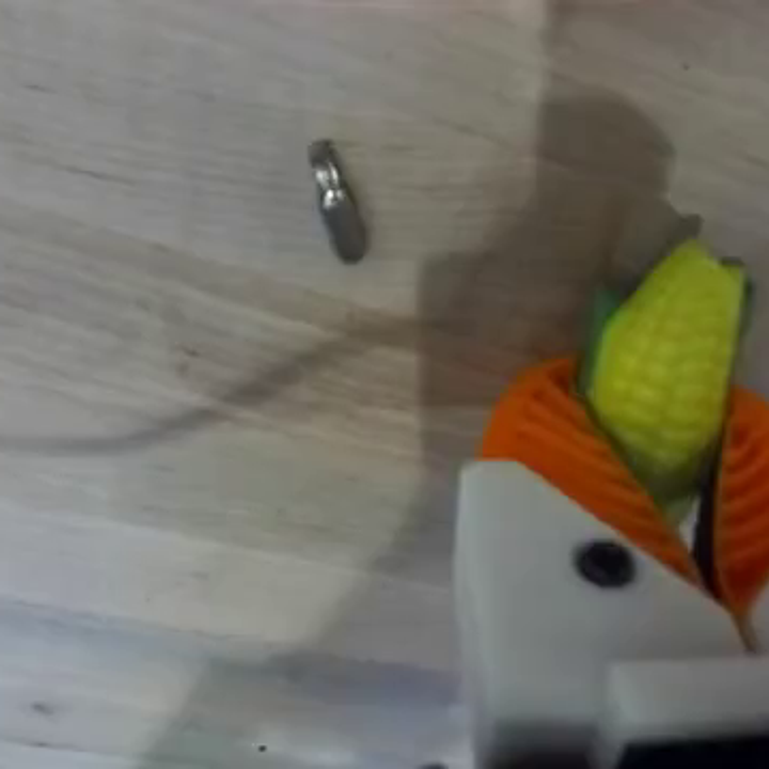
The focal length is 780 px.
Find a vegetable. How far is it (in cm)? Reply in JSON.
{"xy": [667, 364], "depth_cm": 17.2}
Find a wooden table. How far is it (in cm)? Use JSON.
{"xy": [45, 280], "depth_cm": 17.8}
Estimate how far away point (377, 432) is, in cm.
20.5
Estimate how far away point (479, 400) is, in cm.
20.1
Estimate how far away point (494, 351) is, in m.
0.193
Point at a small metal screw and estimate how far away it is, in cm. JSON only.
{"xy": [336, 203], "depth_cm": 17.1}
